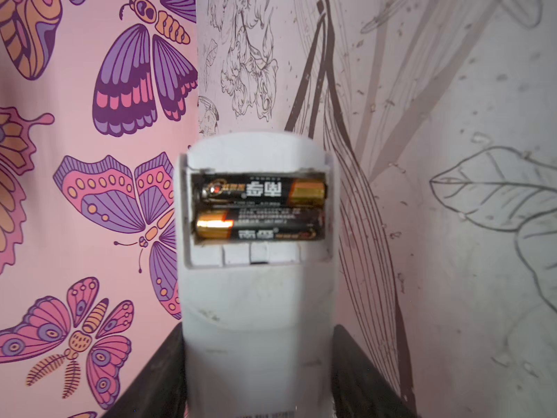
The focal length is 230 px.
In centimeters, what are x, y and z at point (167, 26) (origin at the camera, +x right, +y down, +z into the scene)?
(-18.1, -27.8, 36.3)

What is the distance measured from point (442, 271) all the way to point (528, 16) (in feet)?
0.301

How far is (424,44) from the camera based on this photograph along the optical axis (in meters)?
0.110

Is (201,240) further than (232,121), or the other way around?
(232,121)

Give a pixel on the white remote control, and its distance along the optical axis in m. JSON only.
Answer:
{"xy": [256, 289], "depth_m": 0.079}

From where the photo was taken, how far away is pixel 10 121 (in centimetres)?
28.3

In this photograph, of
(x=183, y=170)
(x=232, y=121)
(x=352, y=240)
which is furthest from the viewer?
(x=232, y=121)

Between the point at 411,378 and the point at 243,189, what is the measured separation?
12.9cm

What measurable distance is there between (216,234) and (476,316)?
111 mm

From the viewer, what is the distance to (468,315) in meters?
0.108

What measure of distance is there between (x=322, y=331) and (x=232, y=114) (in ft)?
0.824

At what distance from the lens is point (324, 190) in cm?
8.4

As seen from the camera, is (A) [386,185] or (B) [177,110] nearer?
(A) [386,185]

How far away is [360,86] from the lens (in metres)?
0.138

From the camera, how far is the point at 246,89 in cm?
24.4

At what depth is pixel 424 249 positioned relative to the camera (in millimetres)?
119

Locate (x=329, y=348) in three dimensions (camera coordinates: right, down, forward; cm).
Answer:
(1.8, 4.8, 8.9)

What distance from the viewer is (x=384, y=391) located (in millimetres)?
64
